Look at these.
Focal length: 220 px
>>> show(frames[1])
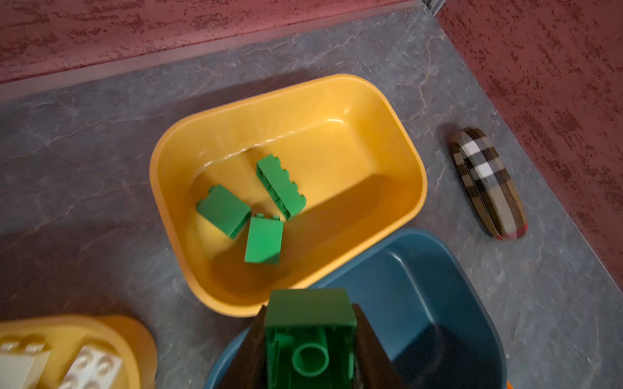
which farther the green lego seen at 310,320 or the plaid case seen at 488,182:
The plaid case.
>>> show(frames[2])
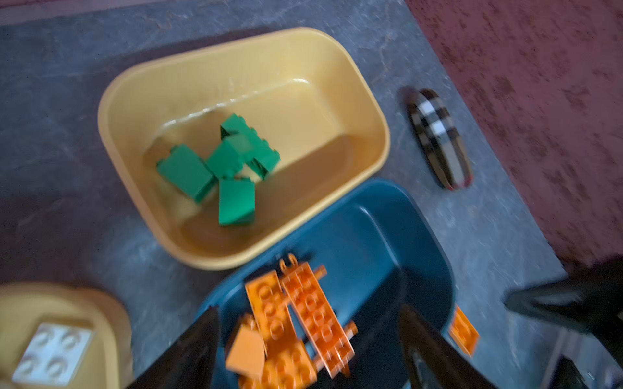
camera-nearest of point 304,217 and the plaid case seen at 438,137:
Point 304,217.
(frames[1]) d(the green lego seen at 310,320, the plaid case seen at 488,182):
33.1cm.
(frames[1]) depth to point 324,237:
25.1cm.
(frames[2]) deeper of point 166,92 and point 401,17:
Point 401,17.
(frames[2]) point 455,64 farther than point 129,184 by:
32.4cm.
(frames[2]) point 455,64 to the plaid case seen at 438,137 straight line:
26.7cm.
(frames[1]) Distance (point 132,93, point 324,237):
26.6cm.
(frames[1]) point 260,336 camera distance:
7.5cm.
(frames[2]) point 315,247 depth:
25.1cm.
